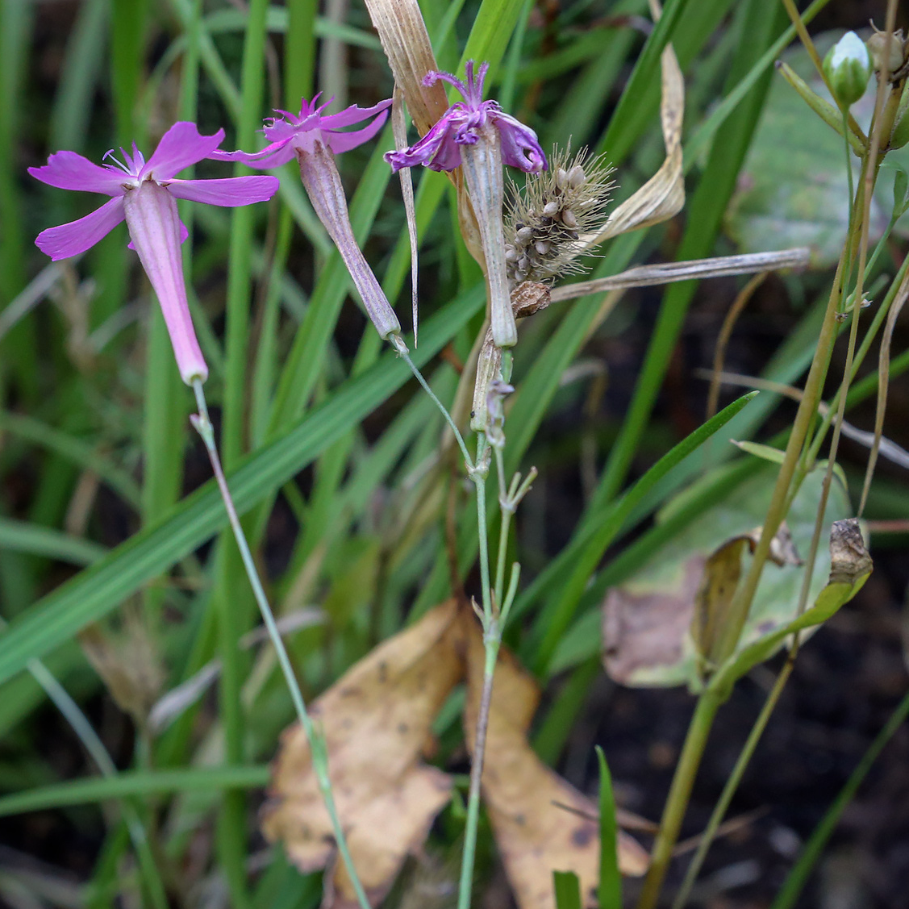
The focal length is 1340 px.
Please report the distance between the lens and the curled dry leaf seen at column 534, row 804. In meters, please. 0.22 m
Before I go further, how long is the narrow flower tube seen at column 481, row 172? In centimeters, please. 3 cm
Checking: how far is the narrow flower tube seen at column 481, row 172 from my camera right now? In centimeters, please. 16 cm
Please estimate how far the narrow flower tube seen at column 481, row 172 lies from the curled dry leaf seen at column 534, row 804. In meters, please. 0.11 m
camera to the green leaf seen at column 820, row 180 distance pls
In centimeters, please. 25 cm
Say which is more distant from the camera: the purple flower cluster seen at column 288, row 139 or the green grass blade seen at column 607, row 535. The green grass blade
